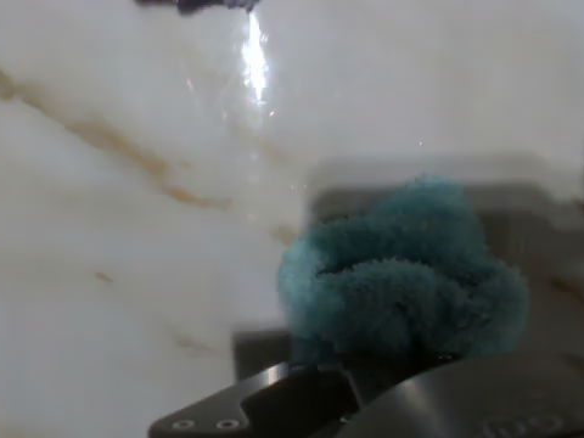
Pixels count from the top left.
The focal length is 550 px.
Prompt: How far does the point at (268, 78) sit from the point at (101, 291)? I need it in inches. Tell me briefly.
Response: Roughly 4.5 inches in a straight line.

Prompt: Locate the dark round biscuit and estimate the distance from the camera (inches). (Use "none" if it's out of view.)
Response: none

